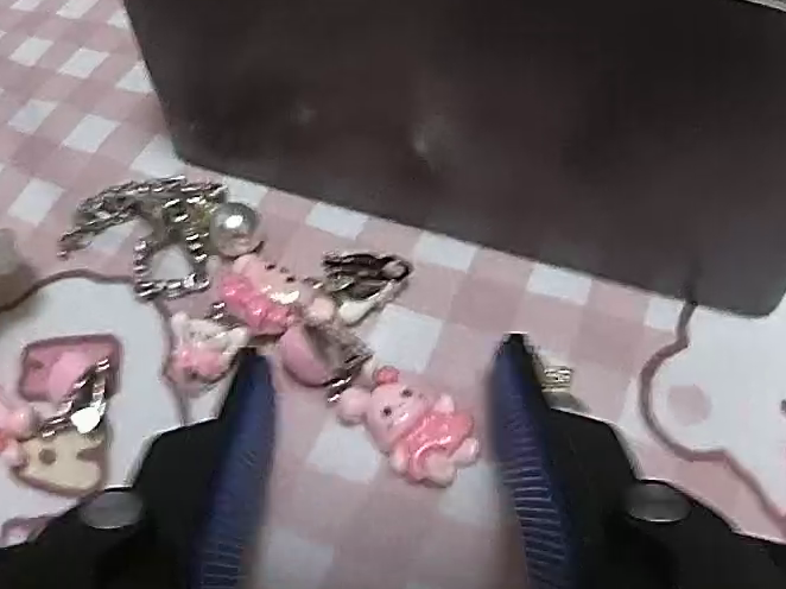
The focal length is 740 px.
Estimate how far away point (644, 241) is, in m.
0.13
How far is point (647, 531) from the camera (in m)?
0.07
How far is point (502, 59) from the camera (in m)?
0.11
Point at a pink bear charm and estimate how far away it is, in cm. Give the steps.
Position in the image: (425, 436)
Opposite edges: (384, 452), (438, 394)
Apparent span = sqrt((438 - 384)**2 + (452 - 394)**2) = 79 px
Physical span ~ 1.4 cm
Distance from the camera = focal length * physical span / apparent span = 740 * 1.4 / 79 = 13.1 cm
